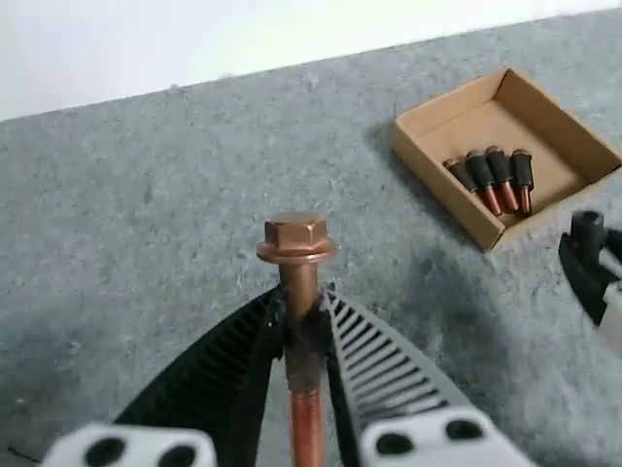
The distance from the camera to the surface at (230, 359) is 10 cm.
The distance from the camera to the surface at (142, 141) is 48 cm.
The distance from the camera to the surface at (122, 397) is 34 cm.
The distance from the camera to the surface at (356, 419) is 8 cm.
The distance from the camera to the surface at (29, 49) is 44 cm.
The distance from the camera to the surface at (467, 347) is 35 cm.
